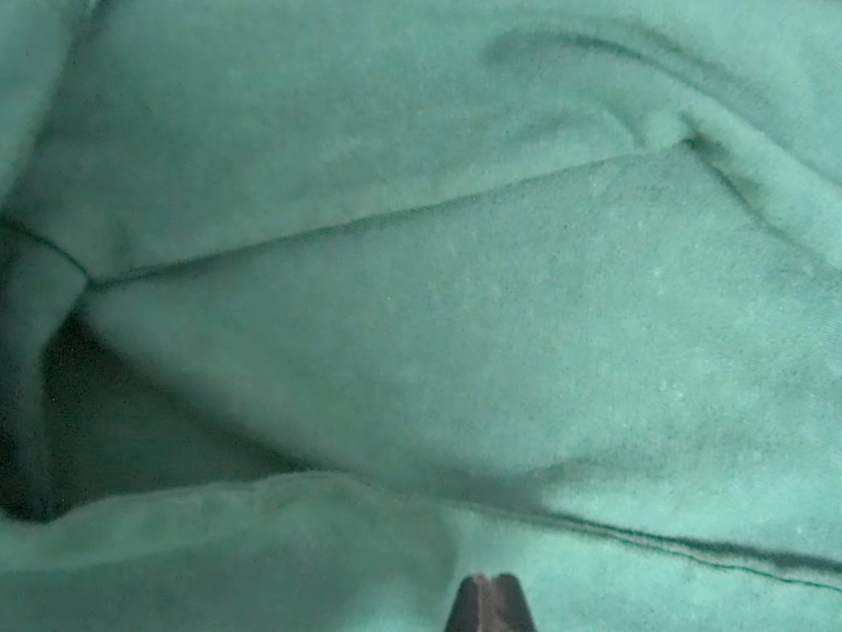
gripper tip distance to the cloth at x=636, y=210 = 86 millimetres.
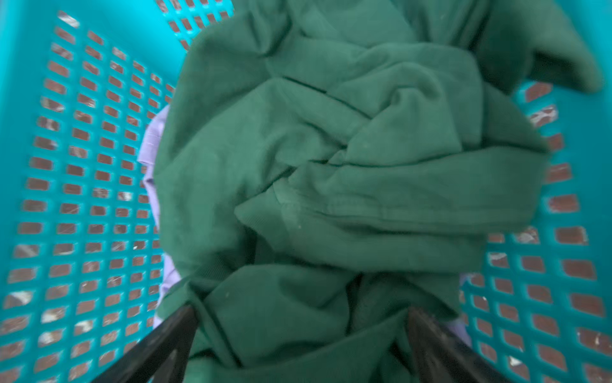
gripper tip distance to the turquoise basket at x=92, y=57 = 193 millimetres.
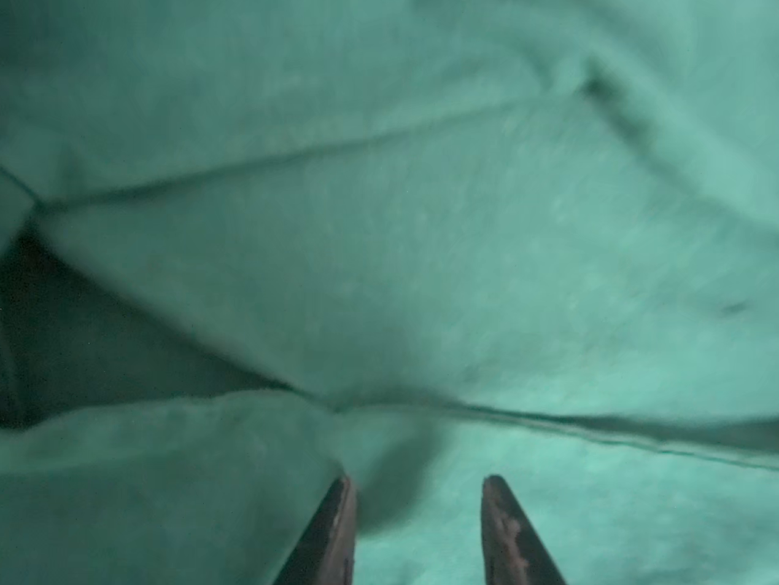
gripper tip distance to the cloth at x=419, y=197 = 70 millimetres.
